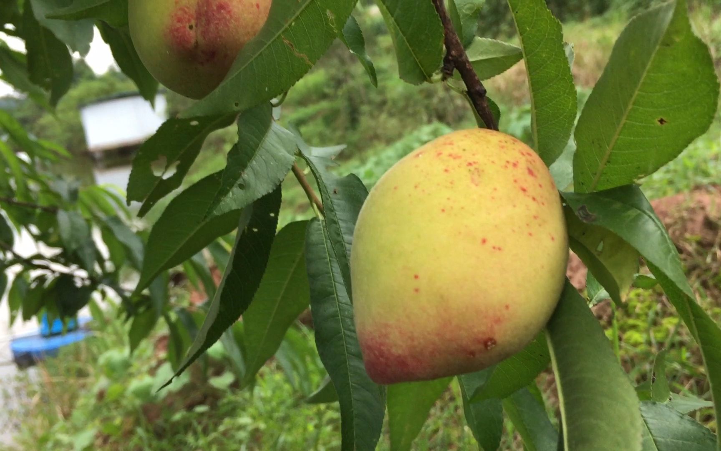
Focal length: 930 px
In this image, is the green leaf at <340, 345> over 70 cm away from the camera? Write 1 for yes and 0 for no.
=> 0
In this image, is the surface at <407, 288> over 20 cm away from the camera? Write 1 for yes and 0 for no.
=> 1
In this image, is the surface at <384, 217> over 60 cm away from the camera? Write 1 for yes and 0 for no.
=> 0
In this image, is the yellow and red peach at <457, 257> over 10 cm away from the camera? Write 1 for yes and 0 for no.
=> 1
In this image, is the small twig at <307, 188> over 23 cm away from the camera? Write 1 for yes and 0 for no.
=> 1
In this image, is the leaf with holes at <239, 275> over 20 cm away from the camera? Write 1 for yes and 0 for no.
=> 1
